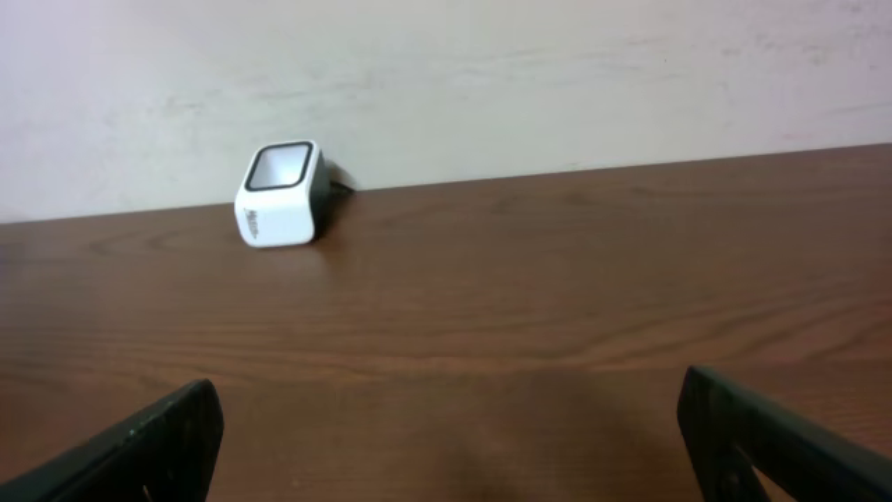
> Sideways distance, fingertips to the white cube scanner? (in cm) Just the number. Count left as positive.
+17.1
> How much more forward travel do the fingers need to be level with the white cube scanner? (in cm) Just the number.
39.0
